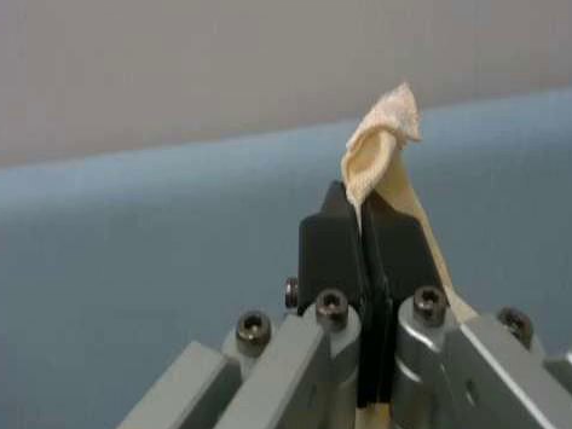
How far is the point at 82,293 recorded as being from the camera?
609 mm

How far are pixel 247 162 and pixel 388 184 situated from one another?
0.438 m

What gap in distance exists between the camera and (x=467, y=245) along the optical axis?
51.4cm

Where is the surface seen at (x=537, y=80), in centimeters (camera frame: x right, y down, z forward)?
(39.2, -15.7, 58.0)

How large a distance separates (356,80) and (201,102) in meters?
0.256

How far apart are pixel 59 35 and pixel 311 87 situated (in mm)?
411

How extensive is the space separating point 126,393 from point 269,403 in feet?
2.164

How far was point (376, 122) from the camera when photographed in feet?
0.373

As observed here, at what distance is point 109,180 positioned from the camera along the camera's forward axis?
0.578 metres

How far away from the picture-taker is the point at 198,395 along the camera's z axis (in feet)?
0.219

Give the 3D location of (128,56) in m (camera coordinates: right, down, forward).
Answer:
(-0.253, -0.193, 0.650)

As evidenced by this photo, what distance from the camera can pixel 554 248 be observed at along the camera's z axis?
49.8 centimetres

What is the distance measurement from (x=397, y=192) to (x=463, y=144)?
42.7 centimetres

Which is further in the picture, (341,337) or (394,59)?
(394,59)

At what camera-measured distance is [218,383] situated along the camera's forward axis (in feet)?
0.234

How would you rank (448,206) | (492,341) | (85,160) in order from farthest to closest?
(85,160) → (448,206) → (492,341)

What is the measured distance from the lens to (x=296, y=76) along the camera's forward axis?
0.628m

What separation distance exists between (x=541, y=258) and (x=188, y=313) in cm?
50.1

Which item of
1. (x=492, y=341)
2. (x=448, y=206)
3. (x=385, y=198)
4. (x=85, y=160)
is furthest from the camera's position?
(x=85, y=160)

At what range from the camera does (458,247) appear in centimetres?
51.6

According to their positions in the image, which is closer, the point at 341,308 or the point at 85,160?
the point at 341,308

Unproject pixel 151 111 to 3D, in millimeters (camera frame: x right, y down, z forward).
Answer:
(-224, -130, 674)

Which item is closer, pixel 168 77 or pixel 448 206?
pixel 448 206
